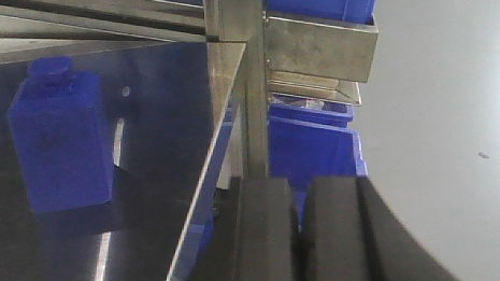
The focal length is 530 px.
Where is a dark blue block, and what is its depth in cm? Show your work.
Location: (58, 124)
Opposite edges: (46, 59), (74, 207)
Apparent size = sqrt((74 - 46)^2 + (207 - 59)^2) = 151 px
True size ≈ 9.3 cm
Depth = focal length * true size / apparent size = 530 * 9.3 / 151 = 32.6 cm
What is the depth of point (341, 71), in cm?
62.8
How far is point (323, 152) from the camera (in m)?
1.003
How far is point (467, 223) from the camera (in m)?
1.333
